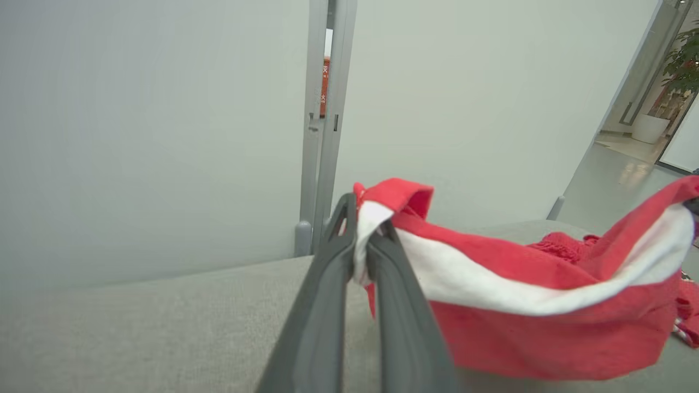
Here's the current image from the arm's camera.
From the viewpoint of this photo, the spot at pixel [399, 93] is 57 centimeters away.
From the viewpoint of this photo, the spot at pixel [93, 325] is 24 centimeters away.
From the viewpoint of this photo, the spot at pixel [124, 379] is 20 centimeters away.
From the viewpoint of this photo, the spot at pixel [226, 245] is 60 centimeters away.
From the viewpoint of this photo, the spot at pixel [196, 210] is 54 centimeters away.
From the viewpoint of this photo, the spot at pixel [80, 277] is 52 centimeters away.
